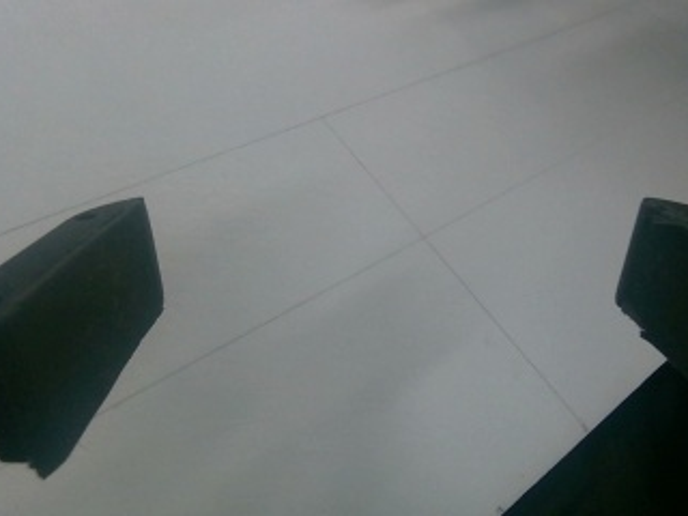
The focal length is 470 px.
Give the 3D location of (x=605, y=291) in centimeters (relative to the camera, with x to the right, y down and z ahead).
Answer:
(12.6, 1.6, 22.1)

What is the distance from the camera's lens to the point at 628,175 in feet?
0.871

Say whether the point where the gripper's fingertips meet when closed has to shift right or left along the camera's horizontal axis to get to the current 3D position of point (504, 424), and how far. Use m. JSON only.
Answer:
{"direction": "right", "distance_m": 0.055}

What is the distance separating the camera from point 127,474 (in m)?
0.160

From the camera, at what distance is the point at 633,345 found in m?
0.207

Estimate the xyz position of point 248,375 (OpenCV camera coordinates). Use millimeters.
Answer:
(-37, 45, 182)

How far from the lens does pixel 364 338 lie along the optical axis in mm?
195

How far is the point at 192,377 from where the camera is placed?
0.588 ft

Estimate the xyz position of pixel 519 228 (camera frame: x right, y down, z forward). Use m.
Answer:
(0.090, -0.015, 0.235)

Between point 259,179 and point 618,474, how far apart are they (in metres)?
0.201

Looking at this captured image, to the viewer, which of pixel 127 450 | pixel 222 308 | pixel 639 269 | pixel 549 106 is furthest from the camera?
pixel 549 106

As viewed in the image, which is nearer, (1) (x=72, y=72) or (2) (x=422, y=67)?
(1) (x=72, y=72)

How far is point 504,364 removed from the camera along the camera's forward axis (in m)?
0.196

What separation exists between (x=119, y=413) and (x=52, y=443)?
0.119 metres

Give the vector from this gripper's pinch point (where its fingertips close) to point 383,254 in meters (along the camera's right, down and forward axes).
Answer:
(0.010, 0.003, 0.111)

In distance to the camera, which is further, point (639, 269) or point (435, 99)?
point (435, 99)

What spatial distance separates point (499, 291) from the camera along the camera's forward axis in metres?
0.214

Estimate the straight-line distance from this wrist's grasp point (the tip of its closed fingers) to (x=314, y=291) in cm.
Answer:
10.0

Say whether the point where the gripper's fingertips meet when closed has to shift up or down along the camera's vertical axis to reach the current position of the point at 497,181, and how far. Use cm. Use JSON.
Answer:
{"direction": "up", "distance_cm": 3.7}

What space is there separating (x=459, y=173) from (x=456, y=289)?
7.2cm

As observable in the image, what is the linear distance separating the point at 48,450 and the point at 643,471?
202 mm

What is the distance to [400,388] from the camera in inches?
7.30

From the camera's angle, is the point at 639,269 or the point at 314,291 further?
the point at 314,291

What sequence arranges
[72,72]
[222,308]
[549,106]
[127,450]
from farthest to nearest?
[549,106], [72,72], [222,308], [127,450]

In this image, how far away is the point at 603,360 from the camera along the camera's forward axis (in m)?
0.202

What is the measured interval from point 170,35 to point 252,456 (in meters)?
0.247

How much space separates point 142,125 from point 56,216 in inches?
2.54
